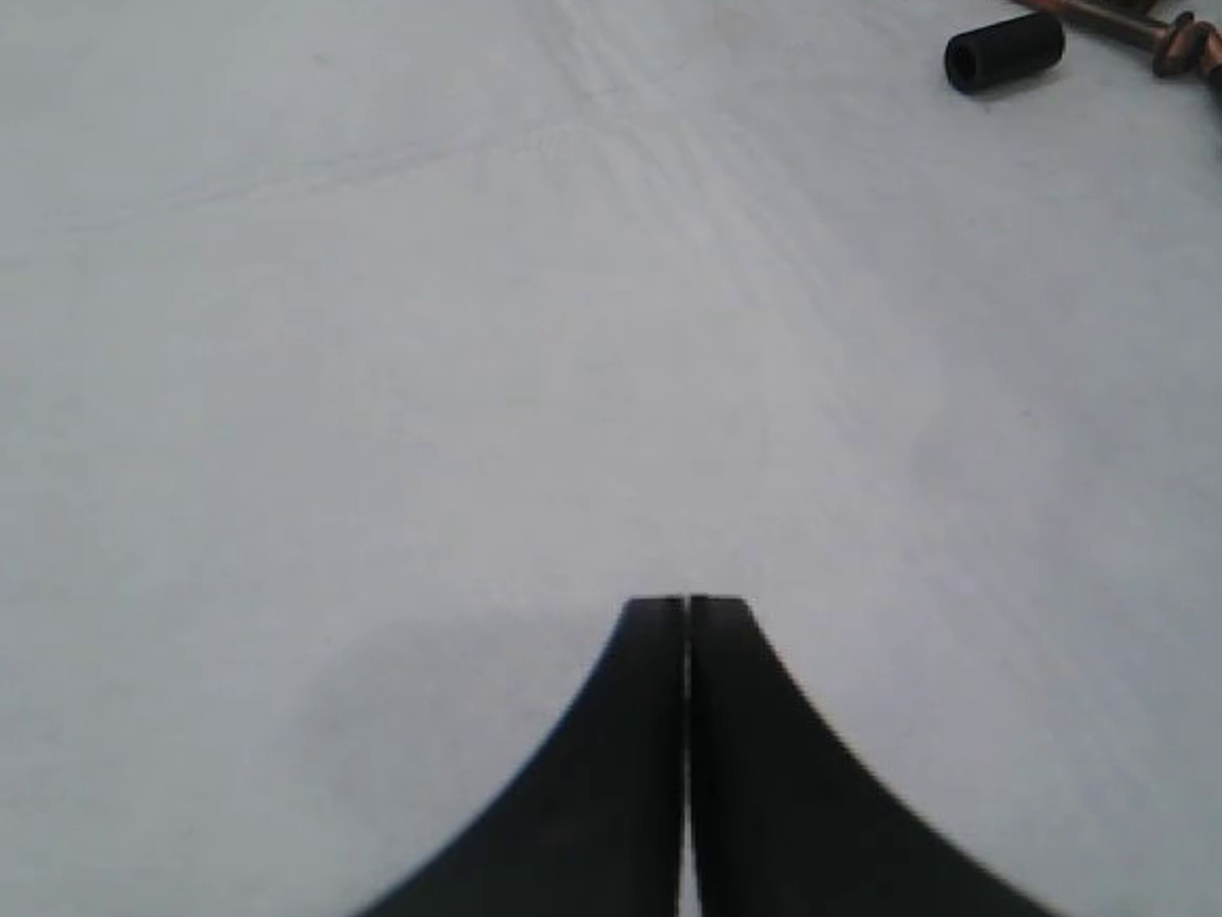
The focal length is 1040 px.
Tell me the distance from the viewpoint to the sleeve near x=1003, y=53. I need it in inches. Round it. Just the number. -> 13
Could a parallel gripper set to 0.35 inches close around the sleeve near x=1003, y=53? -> No
